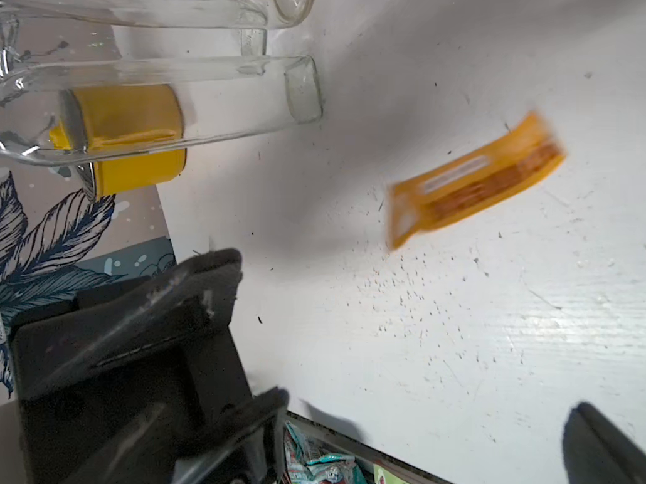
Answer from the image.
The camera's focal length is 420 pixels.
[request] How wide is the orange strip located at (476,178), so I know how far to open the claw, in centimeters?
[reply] Around 3.3 cm
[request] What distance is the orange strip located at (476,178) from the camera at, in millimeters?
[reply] Around 254 mm
